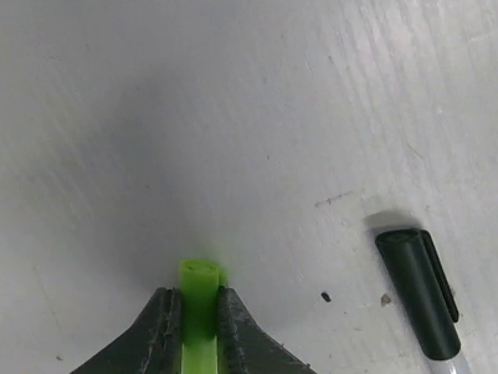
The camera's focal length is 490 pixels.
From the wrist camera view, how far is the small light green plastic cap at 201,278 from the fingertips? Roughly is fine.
12 mm
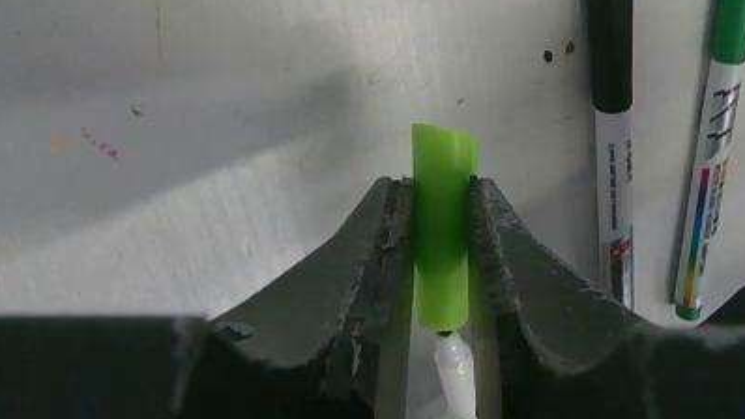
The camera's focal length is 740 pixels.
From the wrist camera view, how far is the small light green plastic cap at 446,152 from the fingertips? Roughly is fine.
16 mm
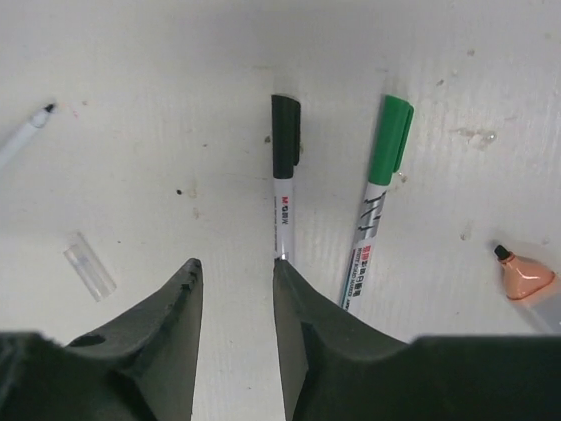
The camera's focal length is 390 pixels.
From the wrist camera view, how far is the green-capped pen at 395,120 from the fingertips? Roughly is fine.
102 mm
